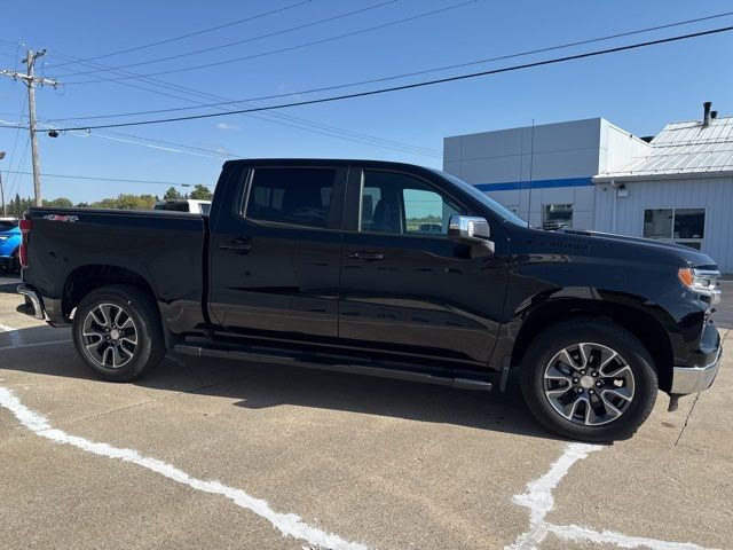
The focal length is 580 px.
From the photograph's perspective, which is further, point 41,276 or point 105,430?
point 41,276

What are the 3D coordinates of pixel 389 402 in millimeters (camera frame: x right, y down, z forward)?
(201, 1092, 4941)

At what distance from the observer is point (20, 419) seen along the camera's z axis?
440 centimetres

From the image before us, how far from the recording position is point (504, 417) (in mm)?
4645

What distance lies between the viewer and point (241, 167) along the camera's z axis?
200 inches

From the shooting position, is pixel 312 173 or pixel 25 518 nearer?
pixel 25 518

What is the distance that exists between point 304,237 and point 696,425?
3.48 m

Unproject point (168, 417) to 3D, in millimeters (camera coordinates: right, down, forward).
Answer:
(-1535, 1108, 4492)

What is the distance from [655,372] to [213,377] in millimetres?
3872

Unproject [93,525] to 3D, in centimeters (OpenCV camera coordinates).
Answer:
(-138, 126, 292)

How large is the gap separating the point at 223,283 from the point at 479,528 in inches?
114

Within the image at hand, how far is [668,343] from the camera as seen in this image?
4.02 m

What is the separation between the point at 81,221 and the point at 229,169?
1508 mm

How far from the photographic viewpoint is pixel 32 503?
3131 mm

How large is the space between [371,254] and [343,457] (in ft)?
4.97

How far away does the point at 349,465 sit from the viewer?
12.1 feet

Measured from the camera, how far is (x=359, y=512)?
3107 mm

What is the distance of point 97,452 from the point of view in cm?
382

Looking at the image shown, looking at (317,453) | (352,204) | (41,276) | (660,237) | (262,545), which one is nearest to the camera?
(262,545)

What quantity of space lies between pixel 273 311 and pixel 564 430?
7.96 ft

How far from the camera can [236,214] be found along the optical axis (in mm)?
4930

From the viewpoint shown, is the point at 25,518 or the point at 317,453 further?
the point at 317,453

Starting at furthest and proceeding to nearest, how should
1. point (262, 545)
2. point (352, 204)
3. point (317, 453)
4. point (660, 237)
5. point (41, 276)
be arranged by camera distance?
point (660, 237)
point (41, 276)
point (352, 204)
point (317, 453)
point (262, 545)
